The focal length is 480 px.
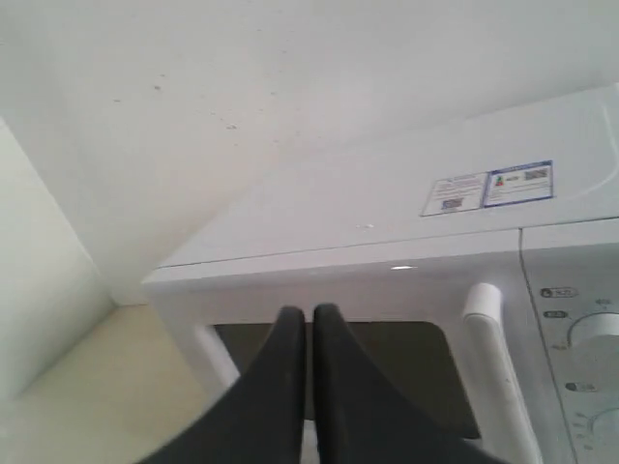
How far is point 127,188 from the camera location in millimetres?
921

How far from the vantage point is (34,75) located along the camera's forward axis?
880 millimetres

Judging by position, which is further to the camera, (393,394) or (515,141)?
(515,141)

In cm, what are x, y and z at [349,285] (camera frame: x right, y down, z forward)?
(3.1, 5.5, 35.5)

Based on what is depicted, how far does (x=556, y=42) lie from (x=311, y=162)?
0.315 m

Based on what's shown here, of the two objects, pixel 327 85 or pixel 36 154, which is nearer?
pixel 327 85

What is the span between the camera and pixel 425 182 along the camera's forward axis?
432 millimetres

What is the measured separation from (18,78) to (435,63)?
77.3 centimetres

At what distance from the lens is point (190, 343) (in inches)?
19.47

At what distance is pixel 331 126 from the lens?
2.191 feet

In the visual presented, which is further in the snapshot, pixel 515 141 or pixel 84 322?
pixel 84 322

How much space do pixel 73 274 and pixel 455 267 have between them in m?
1.023

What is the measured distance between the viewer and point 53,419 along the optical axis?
32.64 inches

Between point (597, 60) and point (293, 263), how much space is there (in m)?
0.387

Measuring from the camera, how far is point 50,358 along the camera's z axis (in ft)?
3.425

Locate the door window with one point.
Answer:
(388, 357)

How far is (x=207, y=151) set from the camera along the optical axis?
78.5 cm

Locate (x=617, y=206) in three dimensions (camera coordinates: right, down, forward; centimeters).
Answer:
(18.5, -0.3, 28.7)
